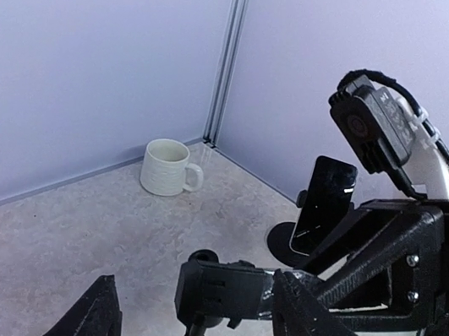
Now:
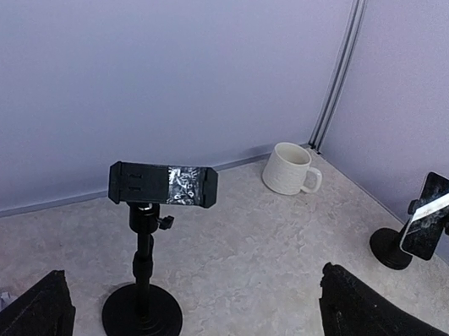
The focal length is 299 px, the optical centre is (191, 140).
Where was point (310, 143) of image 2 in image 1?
[205, 137]
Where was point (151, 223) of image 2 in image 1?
moved
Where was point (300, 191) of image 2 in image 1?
[183, 190]
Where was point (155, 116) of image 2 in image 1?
[11, 125]
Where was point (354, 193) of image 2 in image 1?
[251, 186]
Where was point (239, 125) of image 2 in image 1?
[111, 125]
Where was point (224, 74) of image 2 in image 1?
[81, 72]
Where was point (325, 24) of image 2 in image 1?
[201, 6]
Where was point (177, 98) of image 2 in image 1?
[32, 103]
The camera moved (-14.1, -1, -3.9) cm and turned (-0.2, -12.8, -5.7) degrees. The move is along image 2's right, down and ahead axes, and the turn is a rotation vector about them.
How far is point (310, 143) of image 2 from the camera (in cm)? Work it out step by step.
In image 1: (205, 137)
Lens distortion: too large to triangulate
Estimated depth ≈ 91.3 cm
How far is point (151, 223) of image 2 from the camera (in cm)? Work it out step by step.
In image 1: it moved, so can't triangulate
Estimated depth ≈ 26.1 cm
